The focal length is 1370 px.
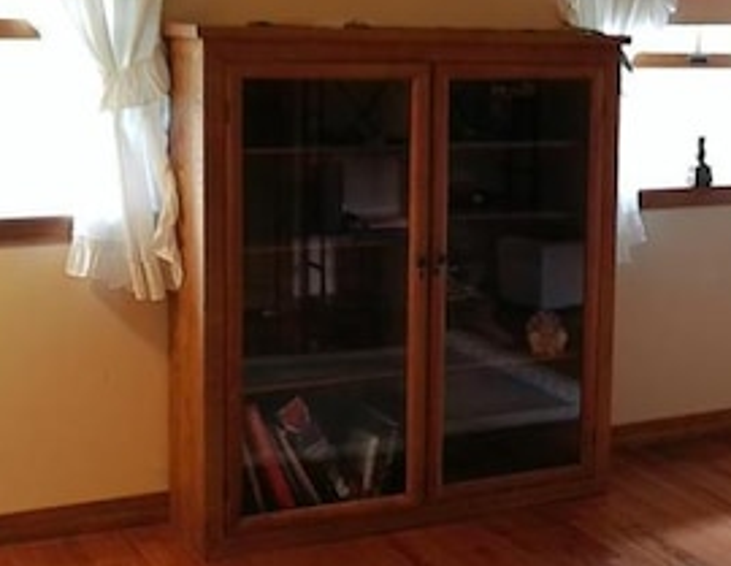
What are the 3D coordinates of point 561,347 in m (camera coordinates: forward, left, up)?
(3.98, -0.57, -0.19)

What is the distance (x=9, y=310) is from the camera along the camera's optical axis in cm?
364

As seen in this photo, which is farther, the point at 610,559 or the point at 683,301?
the point at 683,301

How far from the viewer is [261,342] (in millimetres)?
3635

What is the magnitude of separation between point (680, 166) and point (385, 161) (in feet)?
4.27

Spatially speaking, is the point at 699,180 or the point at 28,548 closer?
the point at 28,548

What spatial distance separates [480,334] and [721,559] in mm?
895

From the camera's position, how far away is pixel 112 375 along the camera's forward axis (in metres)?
3.78

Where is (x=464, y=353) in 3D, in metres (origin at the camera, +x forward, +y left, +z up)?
(3.84, -0.28, -0.20)

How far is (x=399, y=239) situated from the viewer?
145 inches

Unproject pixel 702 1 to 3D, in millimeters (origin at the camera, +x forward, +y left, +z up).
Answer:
(4292, -1085, 907)

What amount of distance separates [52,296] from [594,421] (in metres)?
1.56

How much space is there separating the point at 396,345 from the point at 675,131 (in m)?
1.37

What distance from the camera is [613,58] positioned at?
12.4 ft

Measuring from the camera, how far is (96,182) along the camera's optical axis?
11.7ft

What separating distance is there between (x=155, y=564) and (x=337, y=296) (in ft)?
2.70

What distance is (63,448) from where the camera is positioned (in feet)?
12.4

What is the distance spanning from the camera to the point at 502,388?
3.95 metres

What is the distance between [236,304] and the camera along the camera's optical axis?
3.54 meters

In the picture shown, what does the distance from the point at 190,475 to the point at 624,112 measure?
5.60ft

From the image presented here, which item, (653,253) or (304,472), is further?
(653,253)
